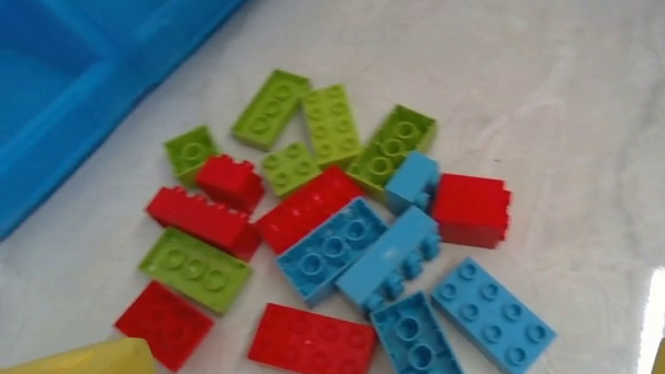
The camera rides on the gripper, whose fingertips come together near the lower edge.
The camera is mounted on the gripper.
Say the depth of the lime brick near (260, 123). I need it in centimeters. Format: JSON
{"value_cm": 35.9}
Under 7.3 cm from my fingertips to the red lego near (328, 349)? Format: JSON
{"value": false}
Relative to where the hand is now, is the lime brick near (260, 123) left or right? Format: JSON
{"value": "left"}
